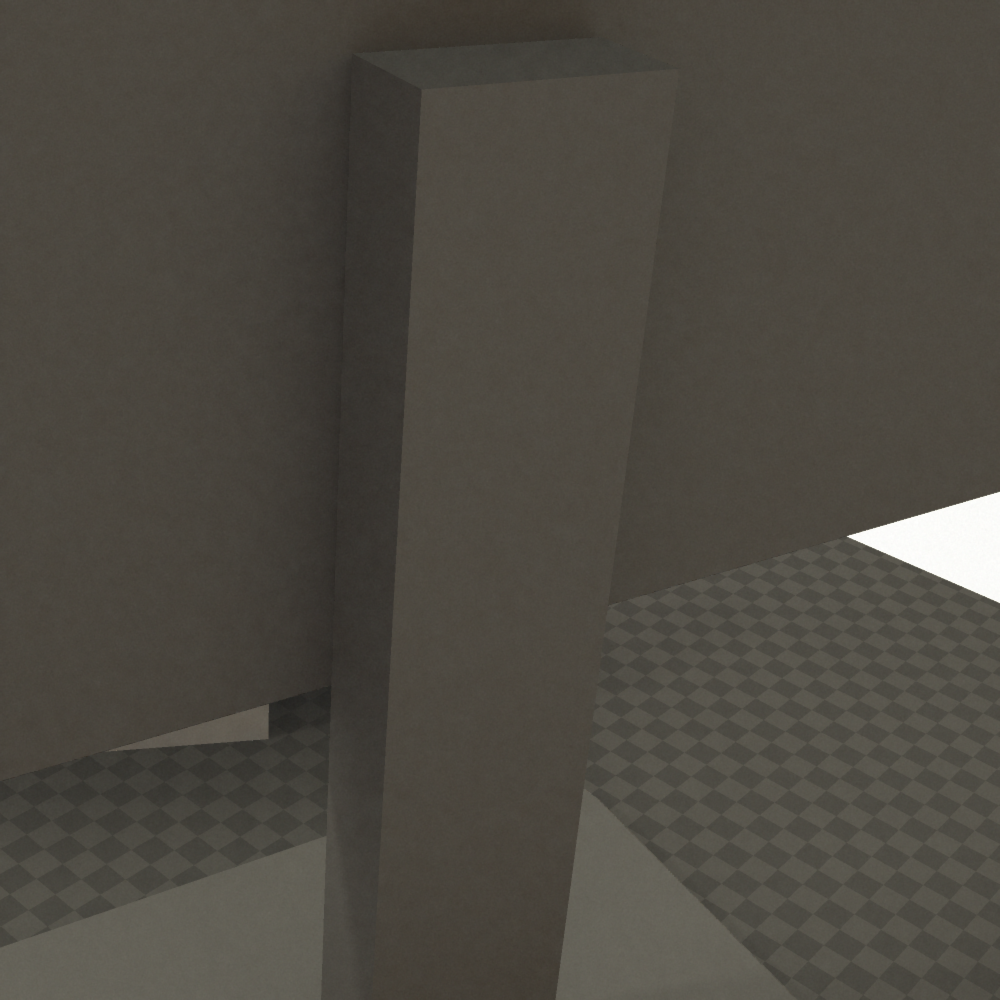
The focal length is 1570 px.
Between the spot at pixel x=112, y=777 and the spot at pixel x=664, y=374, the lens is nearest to the spot at pixel x=664, y=374.
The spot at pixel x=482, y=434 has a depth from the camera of 31cm.
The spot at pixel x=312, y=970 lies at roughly 45cm from the camera.
